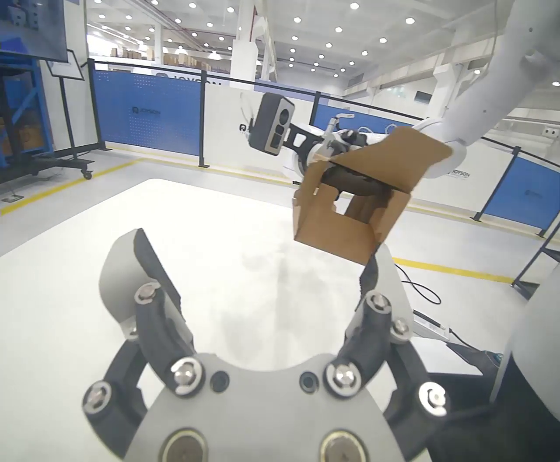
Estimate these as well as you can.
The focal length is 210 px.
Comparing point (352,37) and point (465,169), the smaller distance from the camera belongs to point (465,169).
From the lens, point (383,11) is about 11.8 feet away.
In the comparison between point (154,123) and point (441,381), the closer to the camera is point (441,381).
